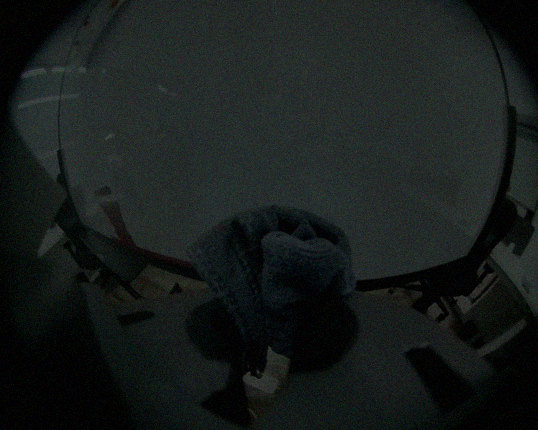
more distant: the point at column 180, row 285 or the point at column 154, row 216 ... The point at column 180, row 285
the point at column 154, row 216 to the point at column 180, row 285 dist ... 1101 mm
